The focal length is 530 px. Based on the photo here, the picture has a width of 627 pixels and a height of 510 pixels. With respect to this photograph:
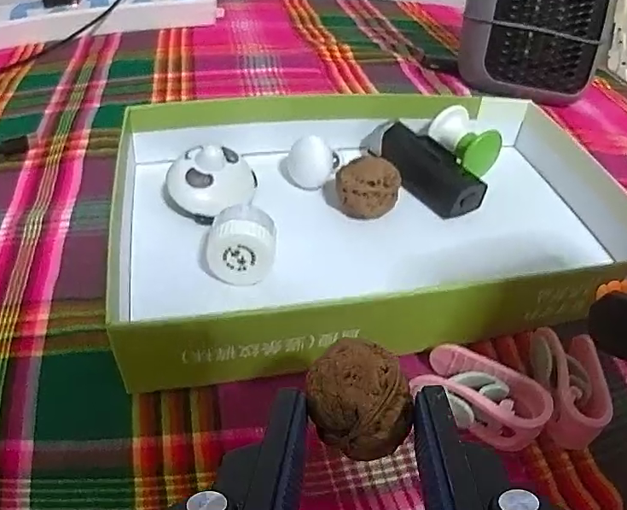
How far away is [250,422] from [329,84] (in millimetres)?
270

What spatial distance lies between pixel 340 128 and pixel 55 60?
27.2 cm

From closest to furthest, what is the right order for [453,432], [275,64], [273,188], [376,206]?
[453,432] → [376,206] → [273,188] → [275,64]

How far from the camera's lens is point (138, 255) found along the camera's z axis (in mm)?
219

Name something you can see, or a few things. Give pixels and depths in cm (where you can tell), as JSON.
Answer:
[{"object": "walnut", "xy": [359, 412], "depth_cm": 10.8}, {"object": "green box", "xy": [323, 341]}]

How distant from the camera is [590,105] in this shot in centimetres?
41.4

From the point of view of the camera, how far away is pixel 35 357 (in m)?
0.178

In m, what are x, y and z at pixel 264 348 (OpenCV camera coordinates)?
(-0.016, 0.030, 0.168)

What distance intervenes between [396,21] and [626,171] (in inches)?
11.71

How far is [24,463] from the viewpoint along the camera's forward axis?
147mm

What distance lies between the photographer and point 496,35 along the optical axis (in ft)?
1.138

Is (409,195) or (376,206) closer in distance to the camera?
(376,206)

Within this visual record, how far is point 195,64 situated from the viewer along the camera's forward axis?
0.376 metres

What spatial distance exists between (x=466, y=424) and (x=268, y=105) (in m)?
0.185

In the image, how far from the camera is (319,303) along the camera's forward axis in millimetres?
161

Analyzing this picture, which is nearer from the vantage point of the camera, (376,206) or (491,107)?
(376,206)

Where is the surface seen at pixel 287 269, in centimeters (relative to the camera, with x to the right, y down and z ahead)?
(-1.1, 0.6, 22.2)

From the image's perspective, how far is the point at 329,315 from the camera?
0.539ft
